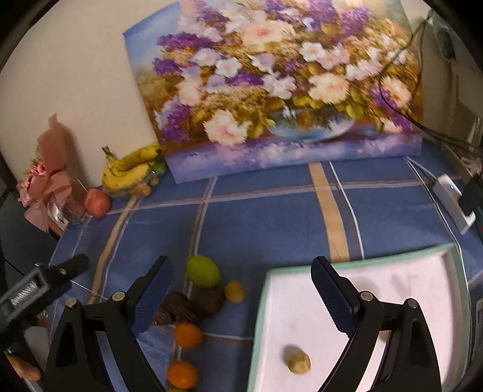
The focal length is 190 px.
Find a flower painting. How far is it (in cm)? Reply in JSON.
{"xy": [245, 85], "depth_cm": 26.0}
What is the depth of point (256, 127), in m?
0.306
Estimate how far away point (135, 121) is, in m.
0.376
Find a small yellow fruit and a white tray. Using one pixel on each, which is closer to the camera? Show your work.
Small yellow fruit: at (234, 290), depth: about 19.7 cm
White tray: at (294, 317), depth: about 17.4 cm
Compare the depths: 17.4 < 19.7
Answer: white tray
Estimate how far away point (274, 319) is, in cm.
17.9
